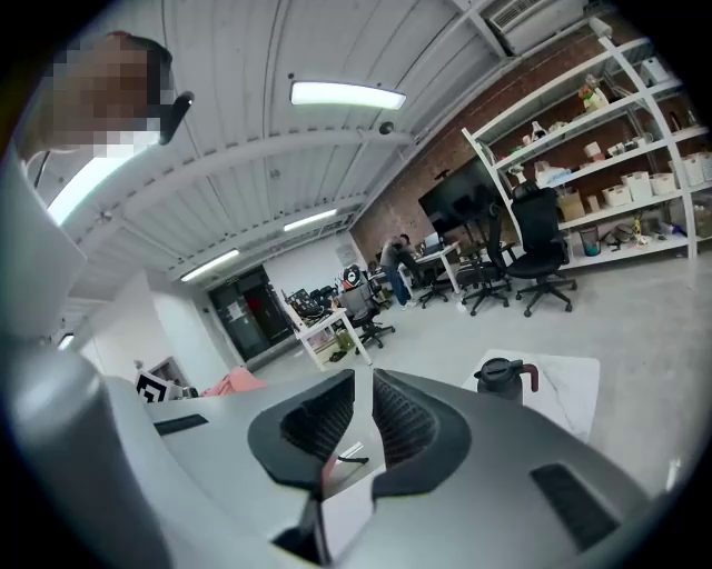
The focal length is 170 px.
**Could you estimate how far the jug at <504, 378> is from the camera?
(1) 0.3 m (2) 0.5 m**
(1)

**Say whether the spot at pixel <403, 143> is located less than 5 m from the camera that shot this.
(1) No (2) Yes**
(2)

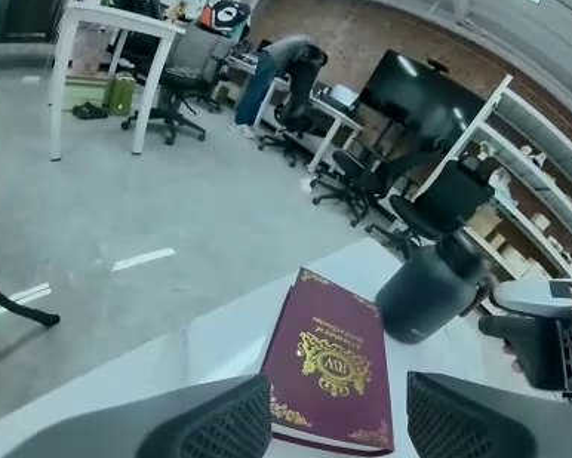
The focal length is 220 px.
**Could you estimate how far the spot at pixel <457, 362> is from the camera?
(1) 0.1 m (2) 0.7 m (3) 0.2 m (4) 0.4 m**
(4)

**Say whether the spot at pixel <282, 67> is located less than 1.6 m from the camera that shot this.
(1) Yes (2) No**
(2)

